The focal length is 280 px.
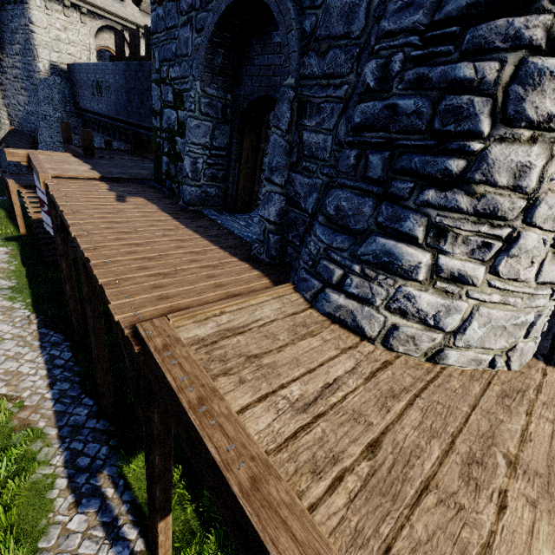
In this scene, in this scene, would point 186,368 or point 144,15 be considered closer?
point 186,368

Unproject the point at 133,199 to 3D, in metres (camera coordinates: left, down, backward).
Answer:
(3.90, -2.13, -7.53)

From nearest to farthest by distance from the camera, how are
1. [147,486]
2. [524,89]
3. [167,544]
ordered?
[524,89]
[147,486]
[167,544]

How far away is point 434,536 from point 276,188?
14.9ft

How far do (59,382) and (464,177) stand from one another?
11.4m

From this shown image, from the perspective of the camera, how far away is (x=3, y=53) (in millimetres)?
20922

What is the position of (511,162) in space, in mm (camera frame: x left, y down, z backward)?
(-2153, -1059, -2557)

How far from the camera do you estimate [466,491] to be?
2029 millimetres

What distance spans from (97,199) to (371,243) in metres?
6.80

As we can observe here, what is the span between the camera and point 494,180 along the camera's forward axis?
2645 mm

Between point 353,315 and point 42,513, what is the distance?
7.97m

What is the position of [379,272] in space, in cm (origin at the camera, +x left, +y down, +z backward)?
(-125, -6, -340)

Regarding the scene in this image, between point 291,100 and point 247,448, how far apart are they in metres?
4.67

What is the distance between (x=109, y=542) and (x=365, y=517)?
682 centimetres

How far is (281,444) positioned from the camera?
2115 millimetres

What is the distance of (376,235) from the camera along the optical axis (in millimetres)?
3475

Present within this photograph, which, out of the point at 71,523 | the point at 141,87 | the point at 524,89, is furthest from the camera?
the point at 141,87

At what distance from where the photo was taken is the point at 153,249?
5008mm

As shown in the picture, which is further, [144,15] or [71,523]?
[144,15]

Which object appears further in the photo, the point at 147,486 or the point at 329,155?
the point at 147,486

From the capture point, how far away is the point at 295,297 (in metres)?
4.07

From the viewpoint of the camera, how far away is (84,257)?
4832 millimetres

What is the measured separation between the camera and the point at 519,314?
121 inches
